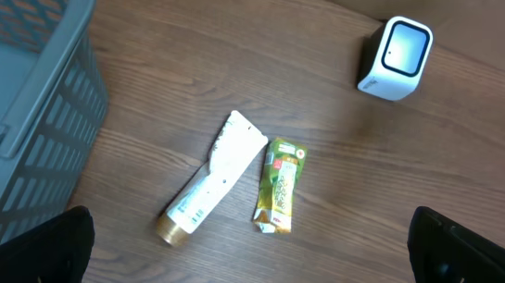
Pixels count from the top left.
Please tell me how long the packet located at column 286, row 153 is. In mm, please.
Roughly 139 mm at its longest.
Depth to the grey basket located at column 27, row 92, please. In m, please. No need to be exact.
Close to 0.19 m.
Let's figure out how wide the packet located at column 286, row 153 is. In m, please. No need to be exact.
roughly 0.05 m
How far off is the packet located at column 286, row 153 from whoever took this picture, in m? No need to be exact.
Around 0.46 m.
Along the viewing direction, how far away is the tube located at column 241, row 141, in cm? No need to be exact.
The camera is 46 cm from the tube located at column 241, row 141.
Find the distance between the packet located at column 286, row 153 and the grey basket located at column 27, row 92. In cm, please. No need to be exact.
Around 34 cm.
